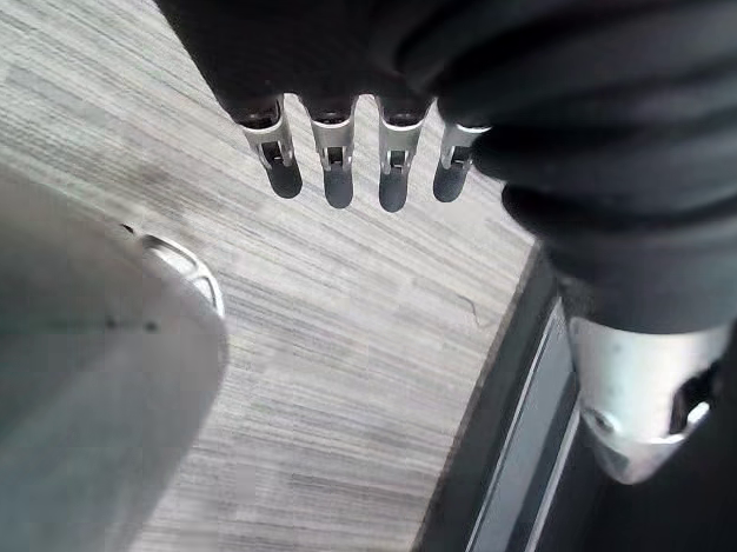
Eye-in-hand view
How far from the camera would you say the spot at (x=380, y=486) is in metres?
0.717
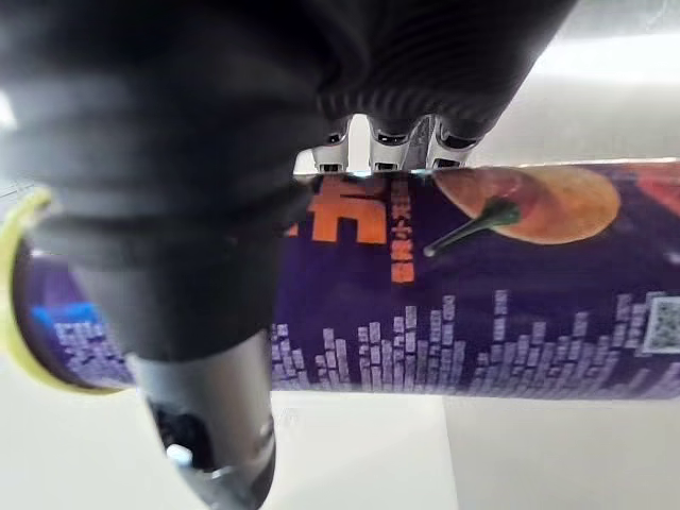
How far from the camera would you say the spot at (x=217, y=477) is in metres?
0.067
